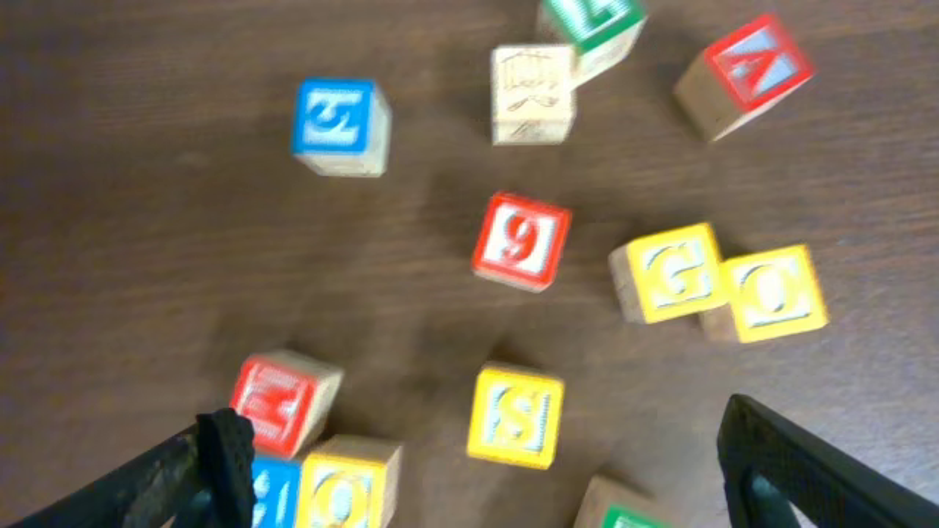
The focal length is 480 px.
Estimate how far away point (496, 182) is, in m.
0.214
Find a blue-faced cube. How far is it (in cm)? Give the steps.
Pixel: (344, 112)
Edge pixels: (340, 175), (343, 80)
Size in pixels = sqrt((343 - 340)**2 + (175 - 80)**2) = 95 px
Real size ~ 4.0 cm
Distance = focal length * real size / size in pixels = 480 * 4.0 / 95 = 20.2 cm
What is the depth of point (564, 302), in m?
0.206
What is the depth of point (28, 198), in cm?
23.0
